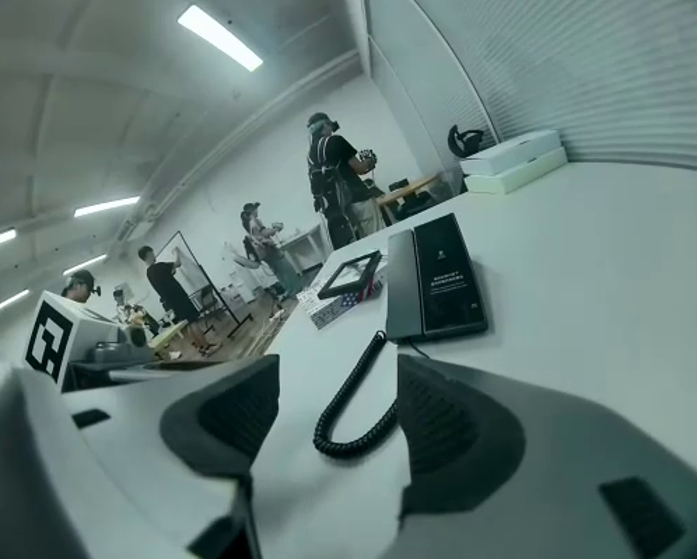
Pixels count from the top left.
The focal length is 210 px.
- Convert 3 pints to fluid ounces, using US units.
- Three US pints is 48 US fluid ounces.
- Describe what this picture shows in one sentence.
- A gripper reaches over a white table holding a dark desk phone, a picture frame and some boxes, while several people work in the room behind.
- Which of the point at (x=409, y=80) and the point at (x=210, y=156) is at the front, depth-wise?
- The point at (x=409, y=80)
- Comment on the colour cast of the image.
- The image has a cool, greenish tint.
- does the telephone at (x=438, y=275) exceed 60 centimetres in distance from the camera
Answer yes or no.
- No
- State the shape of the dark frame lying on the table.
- The frame is rectangular.
